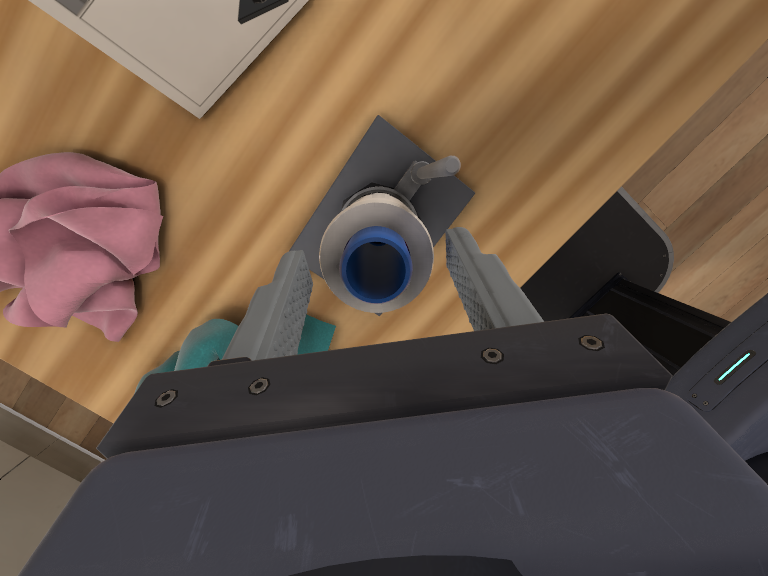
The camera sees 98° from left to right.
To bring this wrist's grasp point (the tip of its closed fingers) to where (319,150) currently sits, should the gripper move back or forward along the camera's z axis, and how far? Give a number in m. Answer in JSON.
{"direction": "forward", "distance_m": 0.142}

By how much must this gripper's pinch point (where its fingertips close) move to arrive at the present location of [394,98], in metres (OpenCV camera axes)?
(0.013, -0.151, 0.130)

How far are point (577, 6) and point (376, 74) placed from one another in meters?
0.172

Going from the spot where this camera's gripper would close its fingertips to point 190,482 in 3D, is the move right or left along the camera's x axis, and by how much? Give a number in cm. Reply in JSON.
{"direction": "left", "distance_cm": 2.9}

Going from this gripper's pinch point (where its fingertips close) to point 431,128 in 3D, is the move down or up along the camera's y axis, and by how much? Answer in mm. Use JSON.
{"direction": "up", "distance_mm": 128}

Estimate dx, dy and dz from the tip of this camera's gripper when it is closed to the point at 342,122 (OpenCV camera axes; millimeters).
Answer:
(-33, -133, 135)

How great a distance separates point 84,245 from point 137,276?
5.4cm

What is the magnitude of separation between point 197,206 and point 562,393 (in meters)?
0.346

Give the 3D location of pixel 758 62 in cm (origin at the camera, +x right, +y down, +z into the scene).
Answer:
(110.2, -66.4, 98.4)

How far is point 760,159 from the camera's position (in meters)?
1.064

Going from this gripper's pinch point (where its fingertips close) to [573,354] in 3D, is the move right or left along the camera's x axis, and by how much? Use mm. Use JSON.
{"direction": "right", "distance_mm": 42}

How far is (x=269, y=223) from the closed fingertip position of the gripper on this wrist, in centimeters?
19.9

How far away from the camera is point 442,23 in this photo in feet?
0.907

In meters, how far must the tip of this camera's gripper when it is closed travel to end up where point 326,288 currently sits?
0.190

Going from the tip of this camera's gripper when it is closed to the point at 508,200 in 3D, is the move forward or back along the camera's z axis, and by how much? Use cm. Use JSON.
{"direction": "forward", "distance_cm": 15.6}

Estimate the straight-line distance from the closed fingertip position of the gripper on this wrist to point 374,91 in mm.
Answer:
202

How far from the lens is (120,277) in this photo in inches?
12.13

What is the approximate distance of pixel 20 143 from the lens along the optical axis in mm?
301

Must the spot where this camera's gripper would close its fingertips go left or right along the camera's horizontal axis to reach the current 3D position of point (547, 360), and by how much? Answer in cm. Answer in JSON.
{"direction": "right", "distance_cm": 3.7}

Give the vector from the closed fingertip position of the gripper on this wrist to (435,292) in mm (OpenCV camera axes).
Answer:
(57, 20, 183)
